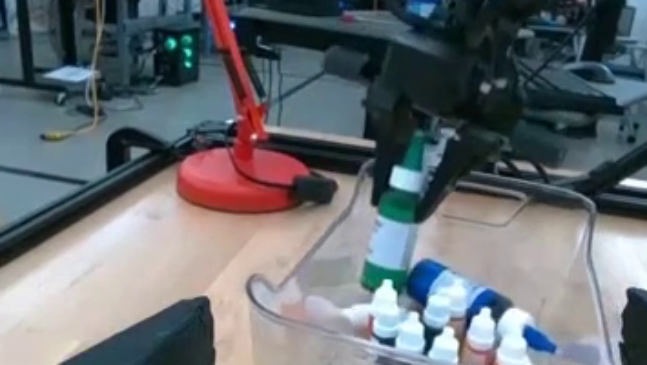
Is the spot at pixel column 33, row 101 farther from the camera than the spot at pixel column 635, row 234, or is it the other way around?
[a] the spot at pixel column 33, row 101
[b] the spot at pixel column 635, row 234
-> a
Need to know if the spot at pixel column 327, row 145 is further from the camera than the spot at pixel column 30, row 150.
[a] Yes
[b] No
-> b
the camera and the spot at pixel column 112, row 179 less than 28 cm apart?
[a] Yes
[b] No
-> b
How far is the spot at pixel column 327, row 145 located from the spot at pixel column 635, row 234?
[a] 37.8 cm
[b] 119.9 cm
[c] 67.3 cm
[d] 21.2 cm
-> a
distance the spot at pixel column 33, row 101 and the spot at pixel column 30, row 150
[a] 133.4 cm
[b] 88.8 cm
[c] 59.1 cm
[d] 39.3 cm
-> b
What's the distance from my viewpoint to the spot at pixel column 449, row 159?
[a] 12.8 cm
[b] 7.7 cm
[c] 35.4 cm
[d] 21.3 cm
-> c
